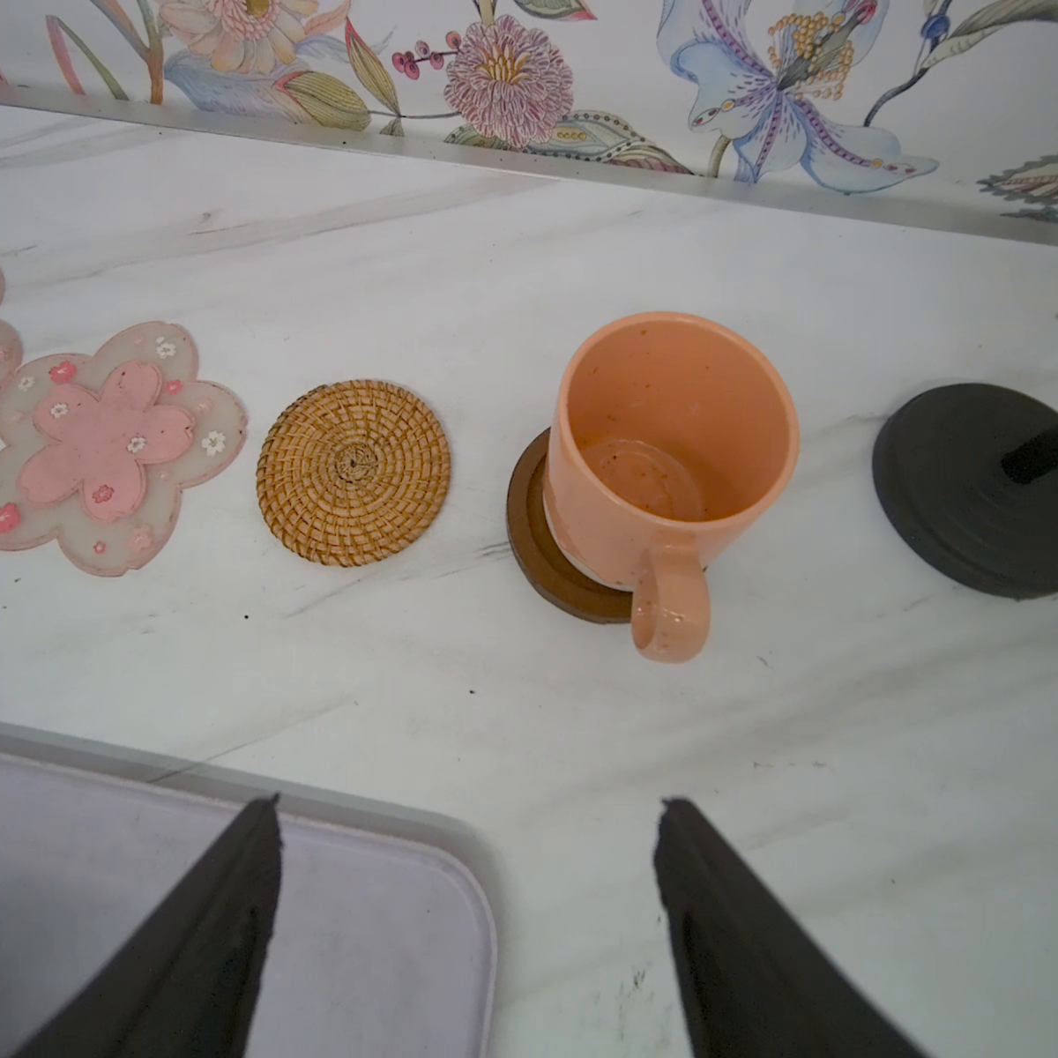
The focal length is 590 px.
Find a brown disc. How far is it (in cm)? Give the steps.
Pixel: (535, 540)
Edge pixels: (516, 463), (596, 622)
Apparent span = √((596 − 516)² + (622 − 463)²) = 178 px
Actual span ≈ 8.9 cm
Distance = focal length × actual span ÷ apparent span = 590 × 8.9 ÷ 178 = 29.5 cm
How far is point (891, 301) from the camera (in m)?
0.369
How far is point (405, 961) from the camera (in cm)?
24.1
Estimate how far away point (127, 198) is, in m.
0.421
